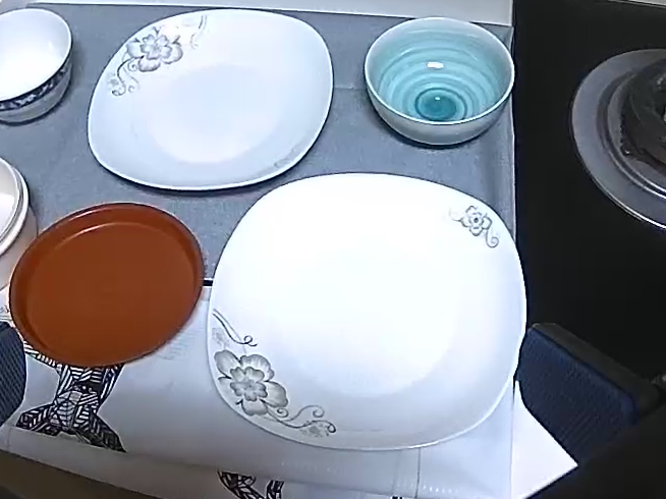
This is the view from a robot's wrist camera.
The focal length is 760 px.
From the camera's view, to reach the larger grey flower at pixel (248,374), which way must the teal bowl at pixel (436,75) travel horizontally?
left

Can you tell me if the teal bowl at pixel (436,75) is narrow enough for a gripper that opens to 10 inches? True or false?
true

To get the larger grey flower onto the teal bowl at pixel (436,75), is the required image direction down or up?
up

